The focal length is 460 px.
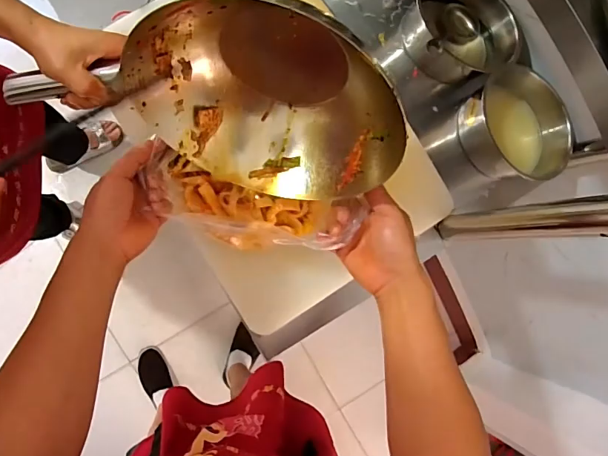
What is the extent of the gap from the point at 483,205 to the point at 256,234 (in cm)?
40.0

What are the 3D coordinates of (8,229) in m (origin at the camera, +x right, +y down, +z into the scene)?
(-0.490, -0.016, 0.650)

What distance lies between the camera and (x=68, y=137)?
1.206 m

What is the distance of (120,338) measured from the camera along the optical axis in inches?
51.58

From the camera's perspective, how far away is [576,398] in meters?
0.907

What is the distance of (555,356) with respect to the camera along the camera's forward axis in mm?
969

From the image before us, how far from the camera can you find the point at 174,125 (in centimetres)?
44.2

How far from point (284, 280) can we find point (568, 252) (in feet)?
2.053

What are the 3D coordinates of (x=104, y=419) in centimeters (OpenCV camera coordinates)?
(-63.3, 59.2, 125.0)

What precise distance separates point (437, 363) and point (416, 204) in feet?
0.969

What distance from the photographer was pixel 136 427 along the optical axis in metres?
1.241

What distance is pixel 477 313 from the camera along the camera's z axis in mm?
1313

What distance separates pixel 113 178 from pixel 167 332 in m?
0.991

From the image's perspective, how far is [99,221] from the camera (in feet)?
1.287

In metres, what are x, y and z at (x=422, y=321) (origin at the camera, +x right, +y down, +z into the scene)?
(0.116, 0.088, 0.429)

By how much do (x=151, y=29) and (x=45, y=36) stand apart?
97 millimetres

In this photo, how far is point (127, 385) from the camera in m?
1.293
